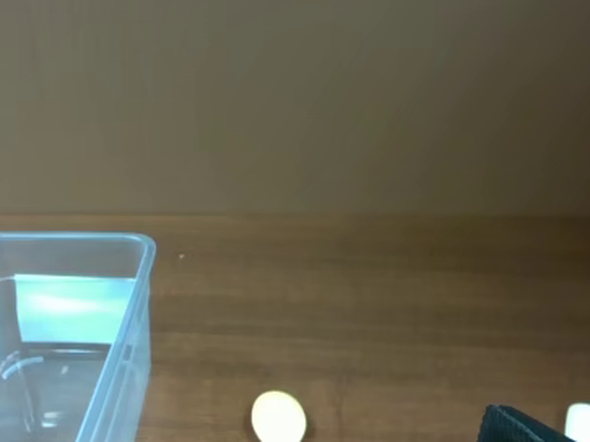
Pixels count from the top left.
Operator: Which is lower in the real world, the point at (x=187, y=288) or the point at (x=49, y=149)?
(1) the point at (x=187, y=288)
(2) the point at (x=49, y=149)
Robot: 1
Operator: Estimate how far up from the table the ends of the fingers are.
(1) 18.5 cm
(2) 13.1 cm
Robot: 1
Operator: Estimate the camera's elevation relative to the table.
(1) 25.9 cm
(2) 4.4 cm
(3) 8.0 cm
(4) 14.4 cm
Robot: 1
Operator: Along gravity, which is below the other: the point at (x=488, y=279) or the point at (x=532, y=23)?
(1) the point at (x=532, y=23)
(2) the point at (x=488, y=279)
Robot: 2
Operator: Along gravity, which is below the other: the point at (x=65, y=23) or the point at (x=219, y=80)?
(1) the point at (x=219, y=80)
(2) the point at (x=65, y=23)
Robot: 1
